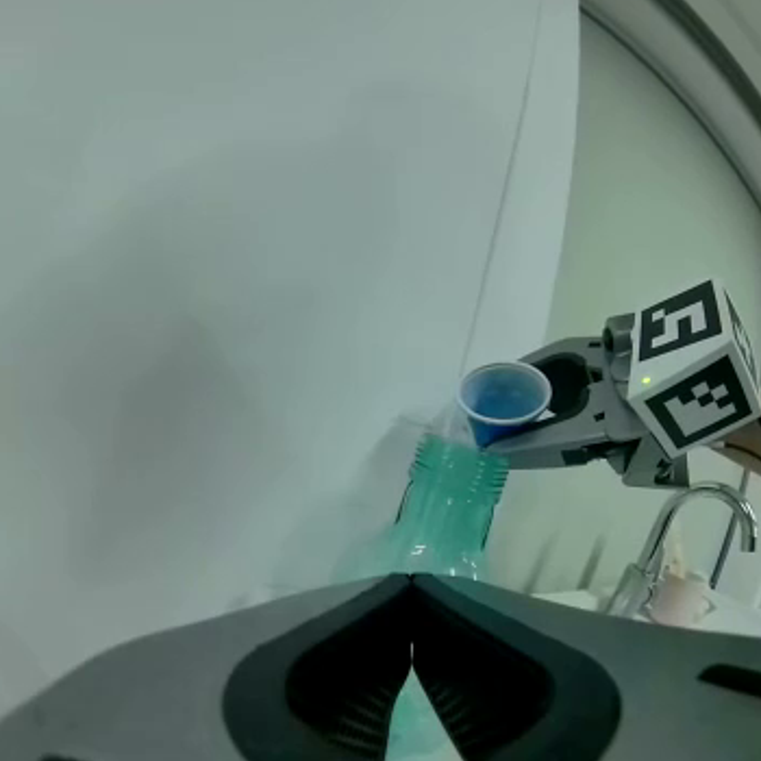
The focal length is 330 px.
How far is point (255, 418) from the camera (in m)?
0.281
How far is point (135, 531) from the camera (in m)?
0.253
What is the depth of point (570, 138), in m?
0.363
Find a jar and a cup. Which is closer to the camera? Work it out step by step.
Jar: at (446, 498), depth ≈ 19.0 cm
Cup: at (505, 401), depth ≈ 27.6 cm
Comparison: 19.0 < 27.6
Closer to the camera: jar
